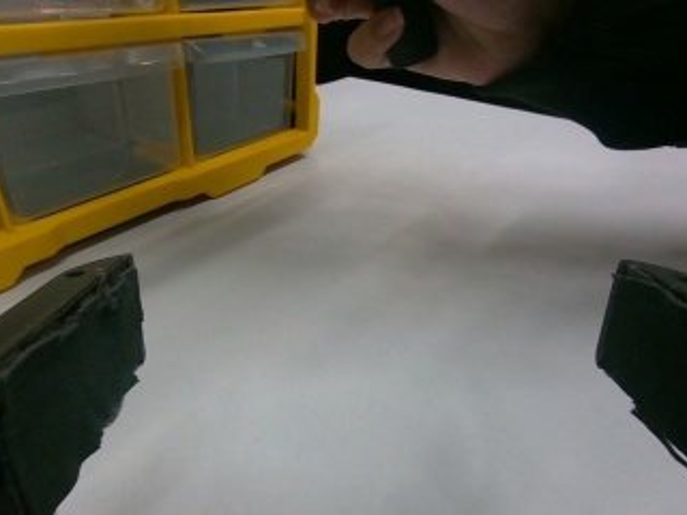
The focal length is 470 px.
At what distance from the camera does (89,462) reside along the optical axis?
0.159 metres

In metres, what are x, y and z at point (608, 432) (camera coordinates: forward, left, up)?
(0.191, -0.107, -0.071)

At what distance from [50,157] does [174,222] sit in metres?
0.082

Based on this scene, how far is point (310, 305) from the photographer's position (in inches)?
9.55

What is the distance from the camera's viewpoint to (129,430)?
0.172 m

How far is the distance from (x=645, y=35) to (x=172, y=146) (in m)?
0.273

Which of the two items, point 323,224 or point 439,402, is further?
point 323,224

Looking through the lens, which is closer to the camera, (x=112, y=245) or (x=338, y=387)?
(x=338, y=387)

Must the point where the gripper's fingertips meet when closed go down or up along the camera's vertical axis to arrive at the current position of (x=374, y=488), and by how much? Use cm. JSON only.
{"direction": "down", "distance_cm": 7.3}

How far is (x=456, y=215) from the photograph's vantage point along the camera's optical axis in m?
0.345

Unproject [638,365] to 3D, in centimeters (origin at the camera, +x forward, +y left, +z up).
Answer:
(8.1, -5.0, -1.9)

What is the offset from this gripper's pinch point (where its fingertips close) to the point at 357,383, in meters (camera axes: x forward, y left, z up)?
(0.088, -0.001, -0.047)

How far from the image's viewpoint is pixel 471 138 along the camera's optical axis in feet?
1.633

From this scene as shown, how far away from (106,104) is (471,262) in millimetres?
234

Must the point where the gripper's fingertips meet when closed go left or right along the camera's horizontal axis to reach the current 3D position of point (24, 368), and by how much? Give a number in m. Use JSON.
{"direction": "left", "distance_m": 0.046}

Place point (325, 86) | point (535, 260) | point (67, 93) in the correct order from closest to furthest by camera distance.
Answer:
point (67, 93), point (535, 260), point (325, 86)

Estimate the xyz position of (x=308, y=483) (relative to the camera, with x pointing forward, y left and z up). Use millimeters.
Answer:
(161, 12, -79)

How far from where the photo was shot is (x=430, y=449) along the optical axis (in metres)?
0.177

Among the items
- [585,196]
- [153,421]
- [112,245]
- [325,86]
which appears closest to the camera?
[153,421]

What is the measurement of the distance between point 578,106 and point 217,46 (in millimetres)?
219

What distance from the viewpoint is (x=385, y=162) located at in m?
0.422

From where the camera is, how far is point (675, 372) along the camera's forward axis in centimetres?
7.4

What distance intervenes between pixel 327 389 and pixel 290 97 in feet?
0.894

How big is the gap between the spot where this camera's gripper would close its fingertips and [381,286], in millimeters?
150

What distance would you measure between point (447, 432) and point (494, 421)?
21 mm

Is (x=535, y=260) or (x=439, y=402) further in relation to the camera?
(x=535, y=260)

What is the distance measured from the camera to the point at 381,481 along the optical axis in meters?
0.164
